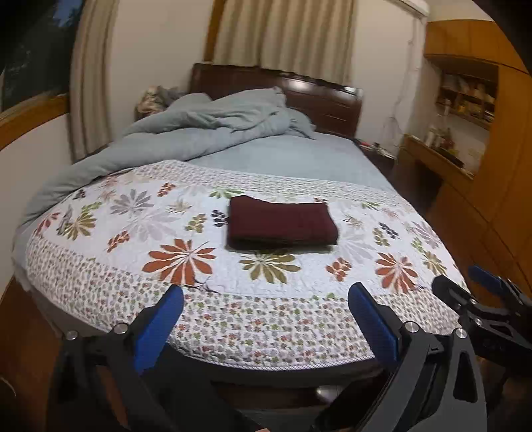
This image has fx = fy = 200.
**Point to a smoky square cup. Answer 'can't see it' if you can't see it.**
can't see it

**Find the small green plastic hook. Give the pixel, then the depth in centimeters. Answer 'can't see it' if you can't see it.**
can't see it

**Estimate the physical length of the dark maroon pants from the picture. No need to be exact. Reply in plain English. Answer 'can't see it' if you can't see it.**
Looks like 31 centimetres.

